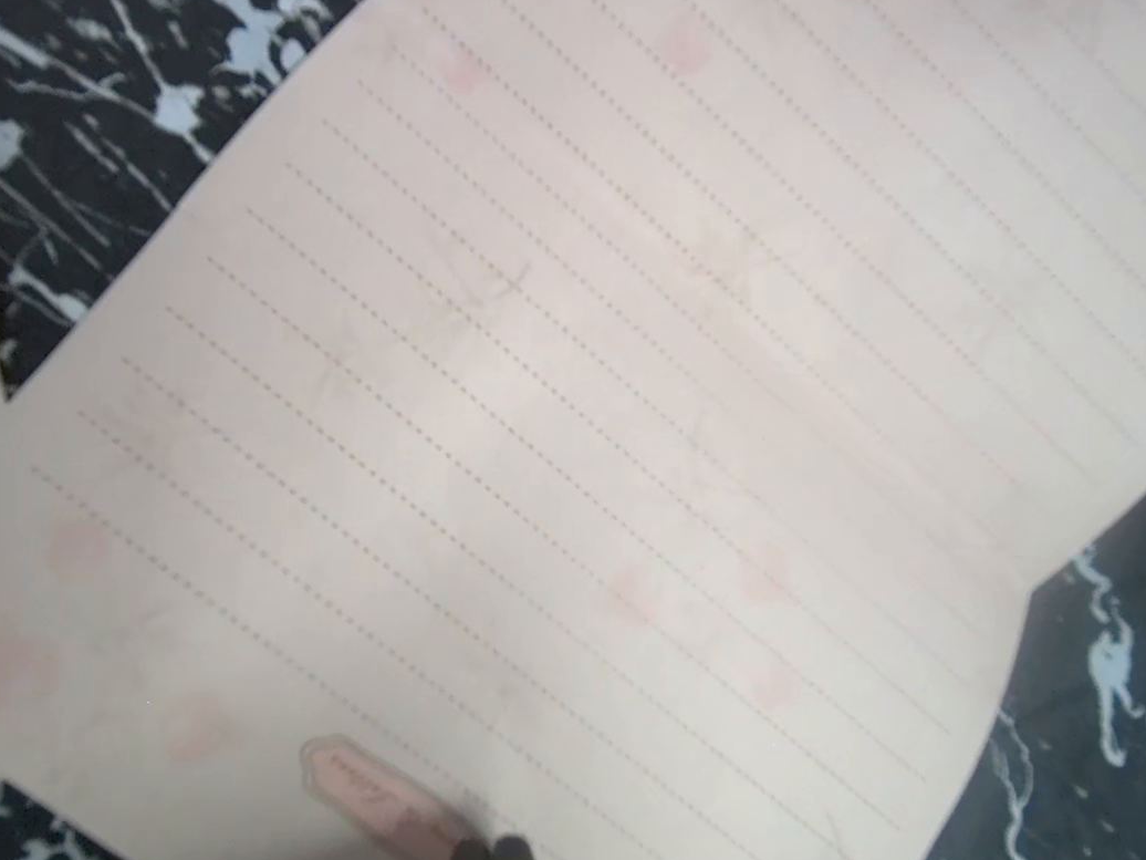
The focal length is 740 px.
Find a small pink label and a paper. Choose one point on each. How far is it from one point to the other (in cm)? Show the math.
Small pink label: at (353, 783), depth: about 9.4 cm
Paper: at (818, 174), depth: about 11.2 cm
Difference across the image: about 10.3 cm
Depth difference = 11.2 - 9.4 = 1.8 cm
Straight-line distance = sqrt(difference across the image^2 + depth difference^2) = sqrt(10.3^2 + 1.8^2) = 10.5 cm
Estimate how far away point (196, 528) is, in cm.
9.2
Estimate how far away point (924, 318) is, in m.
0.115
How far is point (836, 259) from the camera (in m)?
0.112
